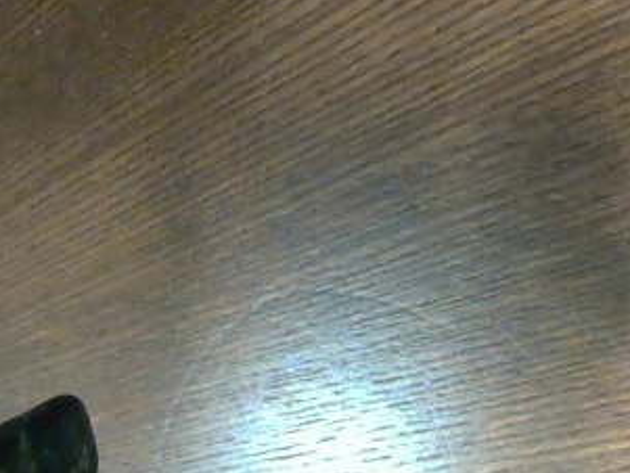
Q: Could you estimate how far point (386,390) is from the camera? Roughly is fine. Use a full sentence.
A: Looking through the camera, point (386,390) is about 6 inches away.
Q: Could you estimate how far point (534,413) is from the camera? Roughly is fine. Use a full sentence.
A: Looking through the camera, point (534,413) is about 6 inches away.
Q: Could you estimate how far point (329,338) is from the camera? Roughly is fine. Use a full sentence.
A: Looking through the camera, point (329,338) is about 6 inches away.
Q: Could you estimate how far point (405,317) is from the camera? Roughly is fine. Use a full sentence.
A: Looking through the camera, point (405,317) is about 6 inches away.
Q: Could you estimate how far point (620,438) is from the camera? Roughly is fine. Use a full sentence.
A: Looking through the camera, point (620,438) is about 5 inches away.
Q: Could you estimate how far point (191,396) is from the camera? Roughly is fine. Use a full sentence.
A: Looking through the camera, point (191,396) is about 7 inches away.
